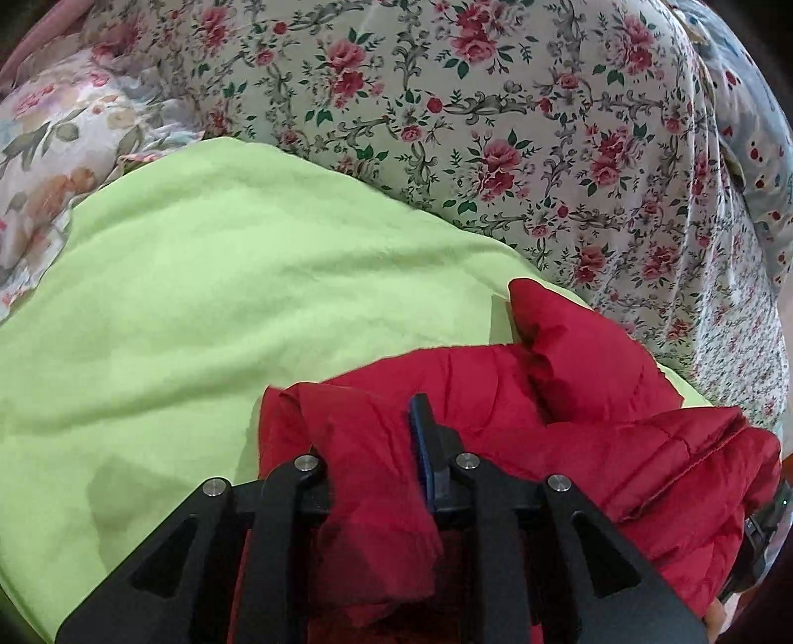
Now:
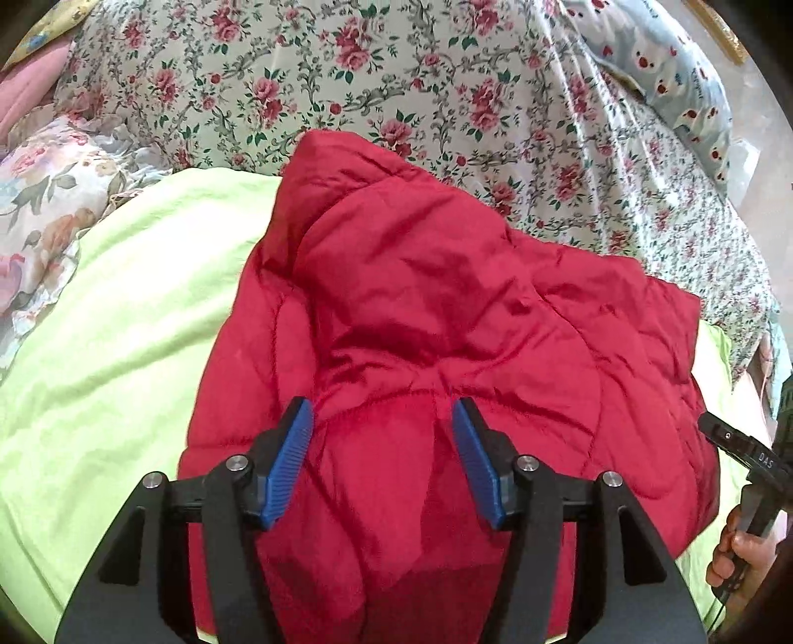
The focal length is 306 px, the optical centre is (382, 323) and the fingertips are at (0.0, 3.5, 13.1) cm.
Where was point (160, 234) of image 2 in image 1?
[174, 221]
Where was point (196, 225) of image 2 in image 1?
[220, 220]
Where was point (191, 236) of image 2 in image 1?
[212, 236]
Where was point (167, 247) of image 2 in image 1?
[178, 247]
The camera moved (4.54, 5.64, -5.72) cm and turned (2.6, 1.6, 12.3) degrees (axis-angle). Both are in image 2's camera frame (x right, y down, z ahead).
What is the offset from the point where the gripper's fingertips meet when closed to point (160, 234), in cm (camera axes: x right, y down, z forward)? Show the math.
Match in image 1: (174, 221)
Lens distortion: too large to triangulate
Estimated depth ≈ 22.7 cm
Right of the camera ≈ -21.3 cm
Down from the camera ≈ -8.6 cm
Offset = (right, down, depth) − fingertips = (-21.3, -8.6, 22.7) − (0.0, 3.5, 13.1) = (-21.3, -12.1, 9.6) cm
Would the fingertips close on that exact spot? no
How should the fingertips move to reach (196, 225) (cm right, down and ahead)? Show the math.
Match in image 1: (220, 220)
Lens distortion: too large to triangulate
Estimated depth ≈ 24.1 cm
Right of the camera ≈ -17.7 cm
Down from the camera ≈ -9.4 cm
Offset = (right, down, depth) − fingertips = (-17.7, -9.4, 24.1) − (0.0, 3.5, 13.1) = (-17.7, -12.9, 11.0) cm
Would the fingertips close on that exact spot? no
